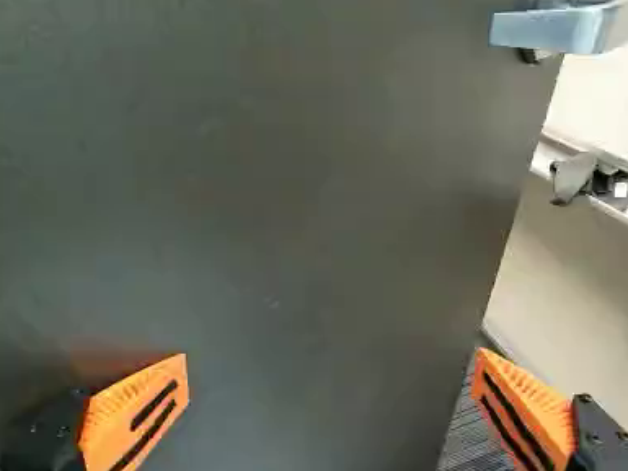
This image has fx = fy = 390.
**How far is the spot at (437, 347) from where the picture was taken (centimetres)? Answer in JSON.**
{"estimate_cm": 43.3}

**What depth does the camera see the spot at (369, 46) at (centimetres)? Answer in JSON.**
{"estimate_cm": 19.0}

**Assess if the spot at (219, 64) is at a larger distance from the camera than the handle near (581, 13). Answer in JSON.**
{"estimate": false}

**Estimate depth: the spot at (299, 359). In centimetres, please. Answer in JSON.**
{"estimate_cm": 25.1}

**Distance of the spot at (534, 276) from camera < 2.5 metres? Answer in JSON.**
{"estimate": true}

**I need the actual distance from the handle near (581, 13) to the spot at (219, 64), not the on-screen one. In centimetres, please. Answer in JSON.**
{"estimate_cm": 18.8}

